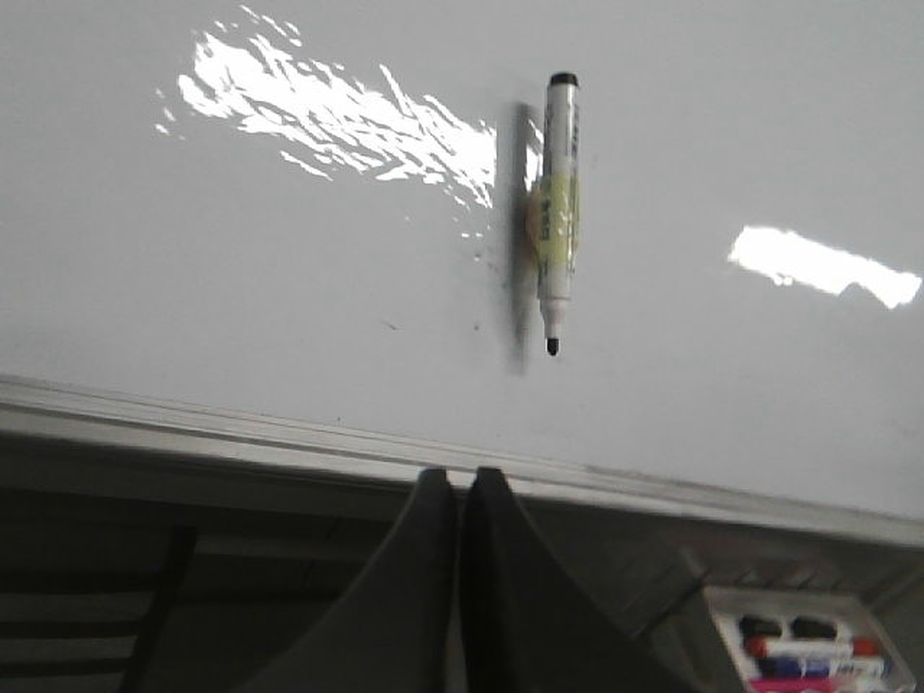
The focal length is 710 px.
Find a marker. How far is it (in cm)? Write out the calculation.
Pixel: (556, 244)
Opposite edges: (551, 354), (566, 73)
Size in pixels = sqrt((566 - 551)^2 + (354 - 73)^2) = 281 px
Physical size: about 12.8 cm
Distance from the camera = focal length * physical size / size in pixels = 710 * 12.8 / 281 = 32.3 cm
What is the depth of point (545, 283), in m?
0.317
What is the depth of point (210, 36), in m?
0.270
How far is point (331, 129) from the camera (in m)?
0.291
